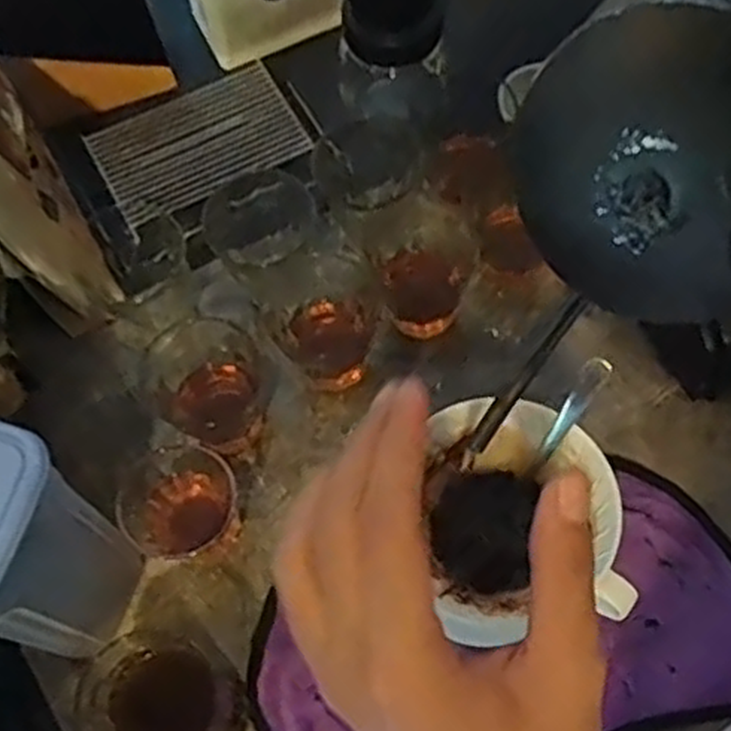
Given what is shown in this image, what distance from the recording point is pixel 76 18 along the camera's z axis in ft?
2.294

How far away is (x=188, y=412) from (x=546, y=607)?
0.406 meters

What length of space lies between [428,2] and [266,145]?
154 millimetres

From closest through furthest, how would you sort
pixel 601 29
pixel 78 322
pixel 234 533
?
pixel 601 29, pixel 234 533, pixel 78 322

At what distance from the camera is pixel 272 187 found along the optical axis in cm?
66.3

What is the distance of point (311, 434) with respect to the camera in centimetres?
62.5

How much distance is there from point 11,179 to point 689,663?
595mm

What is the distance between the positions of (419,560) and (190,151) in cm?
51.7

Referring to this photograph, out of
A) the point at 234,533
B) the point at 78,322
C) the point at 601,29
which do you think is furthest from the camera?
the point at 78,322

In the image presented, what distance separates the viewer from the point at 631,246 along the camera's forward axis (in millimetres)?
247

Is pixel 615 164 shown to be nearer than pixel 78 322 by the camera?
Yes

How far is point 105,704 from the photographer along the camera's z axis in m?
0.495

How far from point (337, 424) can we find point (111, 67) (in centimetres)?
34.6

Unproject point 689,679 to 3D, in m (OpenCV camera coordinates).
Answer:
(0.212, 0.204, 0.521)

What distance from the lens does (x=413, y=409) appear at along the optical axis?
260 millimetres

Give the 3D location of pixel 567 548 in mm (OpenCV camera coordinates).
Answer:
(62, 57, 254)

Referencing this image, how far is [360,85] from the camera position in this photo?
0.732m

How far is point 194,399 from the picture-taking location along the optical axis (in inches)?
24.32

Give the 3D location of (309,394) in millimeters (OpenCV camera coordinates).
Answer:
(-40, 25, 647)

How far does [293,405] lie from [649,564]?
28.2 cm

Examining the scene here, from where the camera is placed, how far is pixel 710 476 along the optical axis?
586 millimetres

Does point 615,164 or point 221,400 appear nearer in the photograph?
point 615,164
